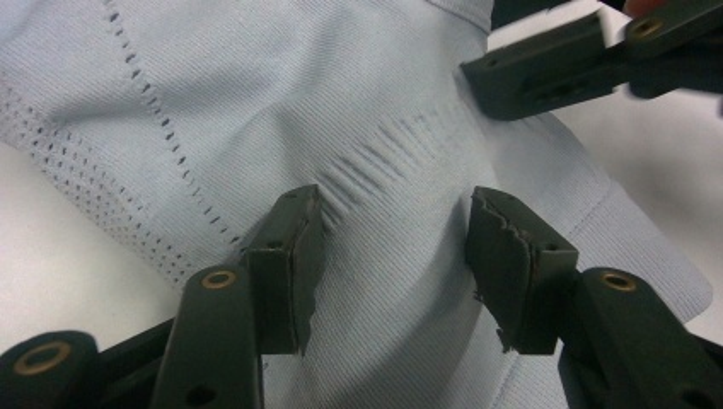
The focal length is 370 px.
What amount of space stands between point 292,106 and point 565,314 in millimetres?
87

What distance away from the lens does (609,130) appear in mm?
201

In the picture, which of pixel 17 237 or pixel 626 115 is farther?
pixel 626 115

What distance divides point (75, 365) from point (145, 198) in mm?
63

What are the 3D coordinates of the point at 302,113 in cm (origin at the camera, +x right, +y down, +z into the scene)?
(-1.7, -2.7, 10.8)

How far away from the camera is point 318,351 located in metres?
0.095

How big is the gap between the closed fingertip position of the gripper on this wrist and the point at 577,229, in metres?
0.064

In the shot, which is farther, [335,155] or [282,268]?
[335,155]

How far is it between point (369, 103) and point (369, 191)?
2.8 centimetres

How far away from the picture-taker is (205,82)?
11.0cm

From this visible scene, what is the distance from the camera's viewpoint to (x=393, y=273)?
0.098 m

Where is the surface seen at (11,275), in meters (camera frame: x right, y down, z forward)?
(-0.119, 0.024, 0.124)

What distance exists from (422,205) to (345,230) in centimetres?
2.3

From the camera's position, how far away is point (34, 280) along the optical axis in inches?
4.91

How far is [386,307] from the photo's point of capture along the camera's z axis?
0.096 meters

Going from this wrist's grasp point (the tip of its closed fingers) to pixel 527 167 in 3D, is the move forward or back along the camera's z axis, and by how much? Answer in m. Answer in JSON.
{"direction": "forward", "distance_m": 0.024}

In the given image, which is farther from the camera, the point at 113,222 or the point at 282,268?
the point at 113,222

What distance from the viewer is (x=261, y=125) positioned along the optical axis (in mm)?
110

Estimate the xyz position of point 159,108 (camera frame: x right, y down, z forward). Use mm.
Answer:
(-61, -29, 110)

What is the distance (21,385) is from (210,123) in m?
0.080

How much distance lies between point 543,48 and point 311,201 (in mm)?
96

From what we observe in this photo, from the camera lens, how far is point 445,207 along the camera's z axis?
0.351ft

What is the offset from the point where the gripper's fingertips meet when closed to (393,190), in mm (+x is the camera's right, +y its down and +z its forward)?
(-1, -12, -11)

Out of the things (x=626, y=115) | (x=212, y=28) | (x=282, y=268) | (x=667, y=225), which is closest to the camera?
(x=282, y=268)

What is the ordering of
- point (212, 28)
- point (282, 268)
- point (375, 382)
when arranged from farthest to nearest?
point (212, 28) → point (375, 382) → point (282, 268)

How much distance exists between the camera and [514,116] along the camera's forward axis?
0.454 feet

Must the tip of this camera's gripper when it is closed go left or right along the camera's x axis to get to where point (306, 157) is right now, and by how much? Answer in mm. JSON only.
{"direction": "left", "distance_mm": 25}
